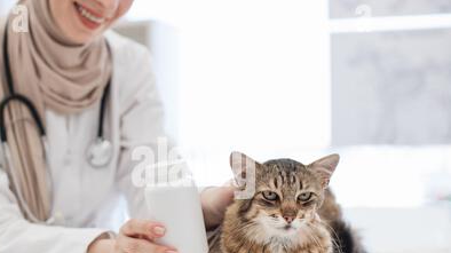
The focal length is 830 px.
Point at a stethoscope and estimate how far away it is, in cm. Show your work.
Position in the image: (94, 151)
Opposite edges: (2, 55), (101, 167)
Apparent size = sqrt((101 - 2)^2 + (167 - 55)^2) = 149 px
Real size: about 27.1 cm
Depth = focal length * real size / apparent size = 830 * 27.1 / 149 = 151.0 cm
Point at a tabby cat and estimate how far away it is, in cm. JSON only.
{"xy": [279, 232], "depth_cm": 112.0}
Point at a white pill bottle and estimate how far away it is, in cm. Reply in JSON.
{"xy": [176, 208], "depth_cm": 107.5}
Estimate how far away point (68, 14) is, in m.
1.419
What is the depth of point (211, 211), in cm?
125.1
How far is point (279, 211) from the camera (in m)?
1.105
